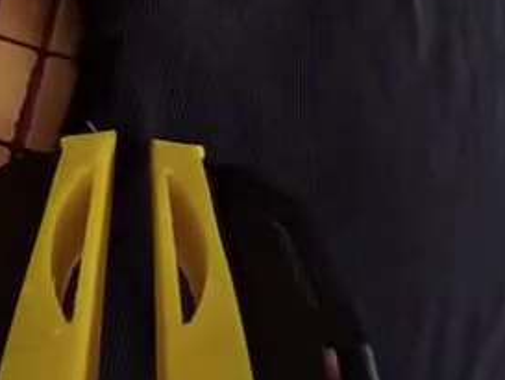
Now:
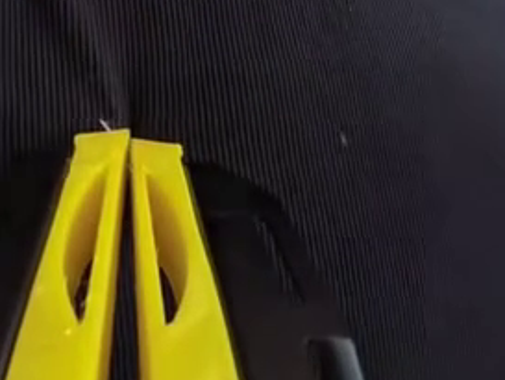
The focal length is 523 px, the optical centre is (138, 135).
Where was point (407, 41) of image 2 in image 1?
out of view
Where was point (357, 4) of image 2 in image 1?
[408, 359]
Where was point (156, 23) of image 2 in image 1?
out of view
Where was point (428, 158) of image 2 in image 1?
out of view
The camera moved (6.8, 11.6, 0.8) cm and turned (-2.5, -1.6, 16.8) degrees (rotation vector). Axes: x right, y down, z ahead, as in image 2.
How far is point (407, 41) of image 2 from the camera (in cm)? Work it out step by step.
Same point in image 1: out of view, so can't triangulate
Depth by eye ≈ 22.2 cm
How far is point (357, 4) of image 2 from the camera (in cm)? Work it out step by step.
Same point in image 1: (408, 359)
Lens distortion: too large to triangulate
Depth by eye ≈ 21.9 cm
